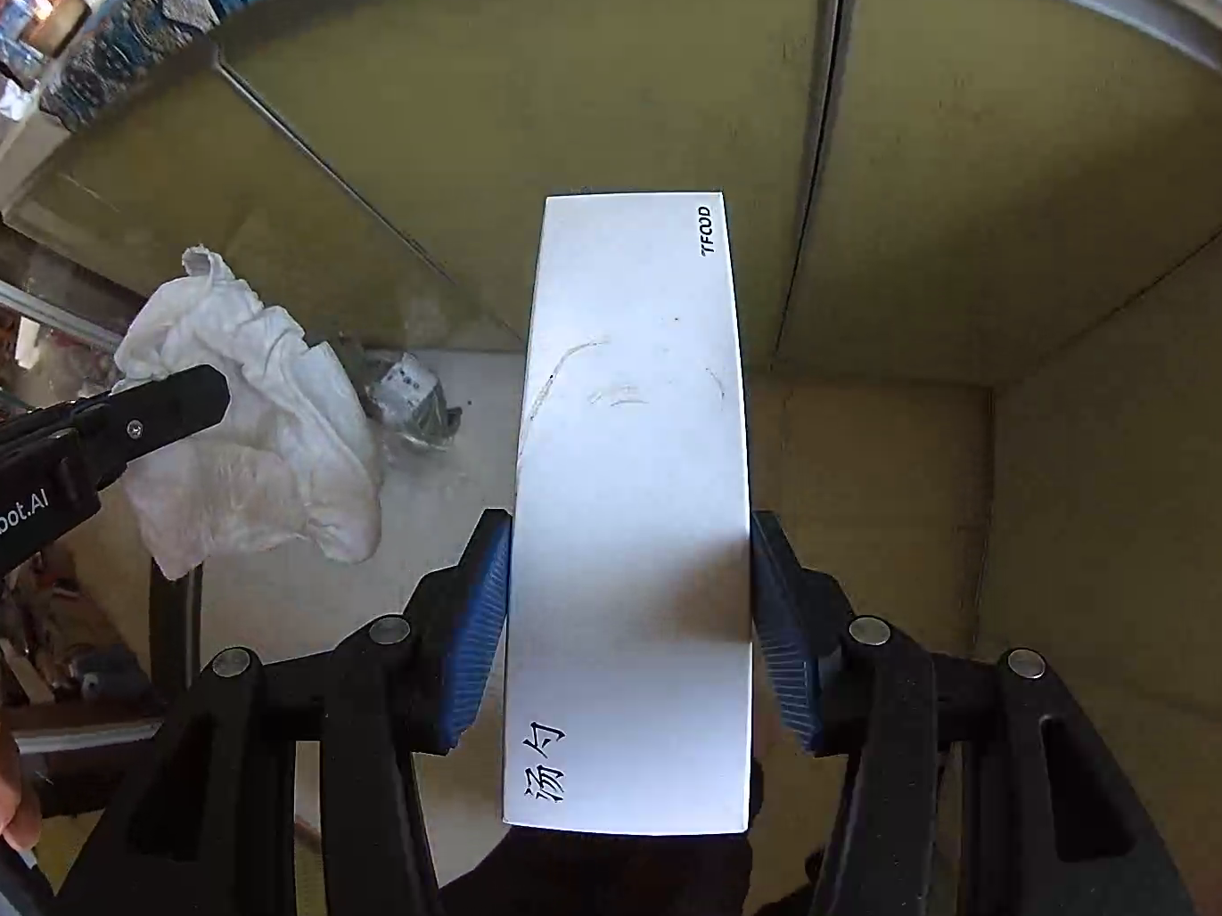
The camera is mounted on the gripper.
<question>Check whether the width of the long white cardboard box is under 6 cm.</question>
<answer>yes</answer>
<question>Tell me how far into the scene the long white cardboard box sits, measured from the camera.</question>
<answer>About 9.9 cm from the camera.</answer>
